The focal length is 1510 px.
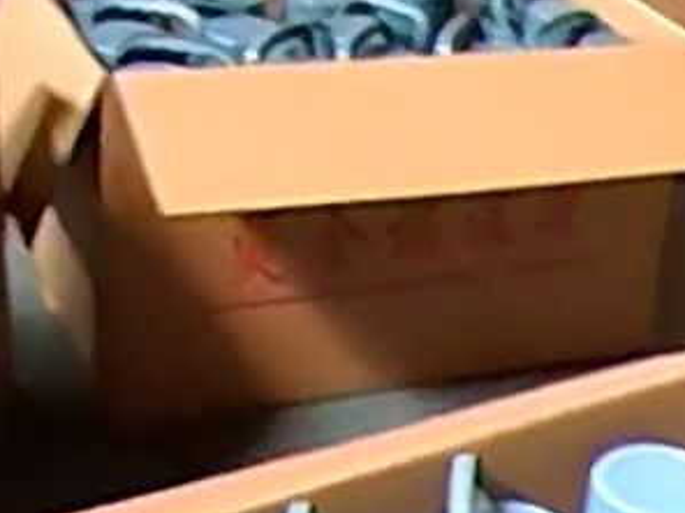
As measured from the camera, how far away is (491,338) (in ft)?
5.888

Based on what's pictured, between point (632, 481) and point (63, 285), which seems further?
point (63, 285)

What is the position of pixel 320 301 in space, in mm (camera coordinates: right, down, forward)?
(-24, 49, 1660)

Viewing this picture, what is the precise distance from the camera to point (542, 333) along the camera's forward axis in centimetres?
180.0

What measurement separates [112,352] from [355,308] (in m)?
0.276

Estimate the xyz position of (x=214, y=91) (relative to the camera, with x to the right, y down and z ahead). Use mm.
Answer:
(-123, -159, 1490)

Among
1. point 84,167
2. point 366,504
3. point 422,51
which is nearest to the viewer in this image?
point 366,504

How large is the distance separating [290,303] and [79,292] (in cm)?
25.3

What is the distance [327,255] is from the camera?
1589mm

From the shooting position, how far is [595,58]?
170.6 centimetres

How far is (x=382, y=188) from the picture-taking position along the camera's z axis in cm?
155.3

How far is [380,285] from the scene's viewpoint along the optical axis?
166.4cm

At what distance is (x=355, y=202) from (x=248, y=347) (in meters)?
0.217

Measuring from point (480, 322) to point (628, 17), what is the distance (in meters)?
0.419

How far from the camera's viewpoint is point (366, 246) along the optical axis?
1.609 metres

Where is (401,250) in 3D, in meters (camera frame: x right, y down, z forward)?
(0.064, -0.006, 1.641)

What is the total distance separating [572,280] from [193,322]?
1.506ft

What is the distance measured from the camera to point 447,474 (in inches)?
35.36

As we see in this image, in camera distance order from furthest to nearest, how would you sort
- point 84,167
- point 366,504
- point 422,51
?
point 422,51, point 84,167, point 366,504

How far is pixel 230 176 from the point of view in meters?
1.451

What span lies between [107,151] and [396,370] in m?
0.510

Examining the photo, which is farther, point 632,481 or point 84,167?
point 84,167

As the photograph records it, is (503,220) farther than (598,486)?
Yes
